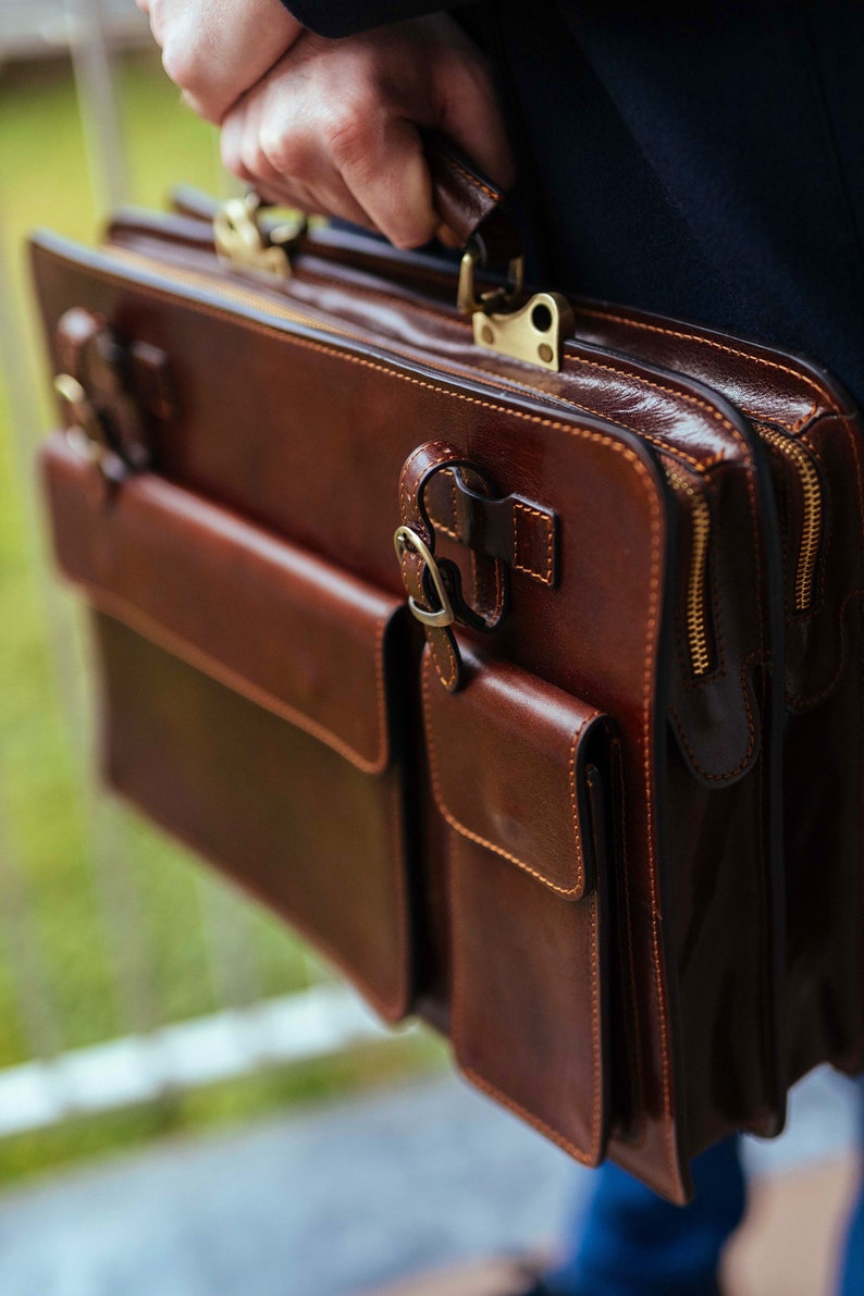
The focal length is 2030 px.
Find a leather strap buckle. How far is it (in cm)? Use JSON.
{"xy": [433, 574], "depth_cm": 65.8}
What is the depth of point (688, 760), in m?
0.63
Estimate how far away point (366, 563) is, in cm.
74.3
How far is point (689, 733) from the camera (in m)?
0.63
